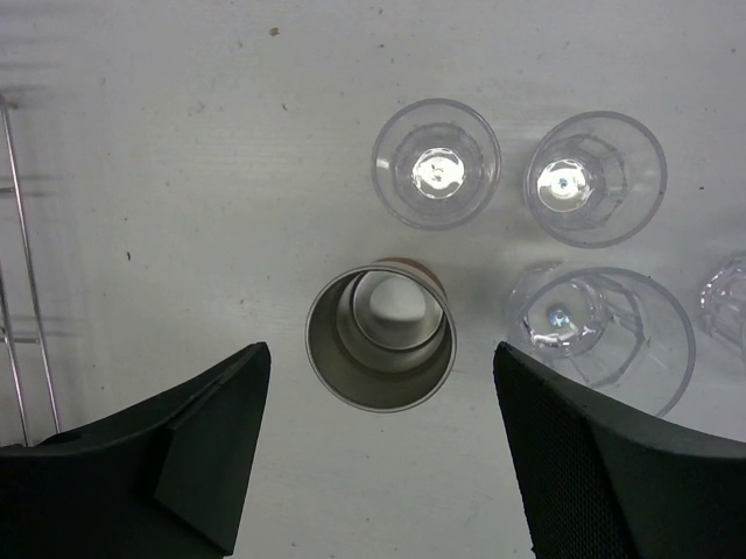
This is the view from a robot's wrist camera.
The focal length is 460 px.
1. Report the distance the beige-brown cup lies ahead of the fingertips along the gripper's heading. I need it in cm.
9.9 cm
